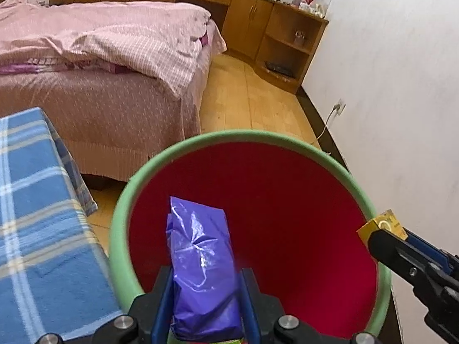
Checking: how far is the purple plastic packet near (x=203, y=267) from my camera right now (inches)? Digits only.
4.4
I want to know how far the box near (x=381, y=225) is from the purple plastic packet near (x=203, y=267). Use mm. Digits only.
118
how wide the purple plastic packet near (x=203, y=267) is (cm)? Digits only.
3.0
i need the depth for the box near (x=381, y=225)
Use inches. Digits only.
5.5
